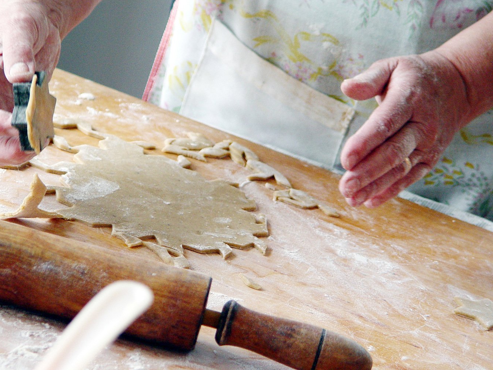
Distance of the star-shaped dough cutout at <40, 114> from the lens? Say it as you would aloud.
Seventy-two centimetres.
Distance of the dough scrap at <152, 201> from the lens? Say it as you would aloud.
Eighty-three centimetres.
Distance of the surface at <289, 112> from the lens? Say it as you would aloud.
One hundred six centimetres.
Distance of the surface at <337, 274> from the lens? Say it as you would aloud.
Seventy-nine centimetres.
Distance of the surface at <409, 86> from the lens? Say it as you would aloud.
Eighty-seven centimetres.
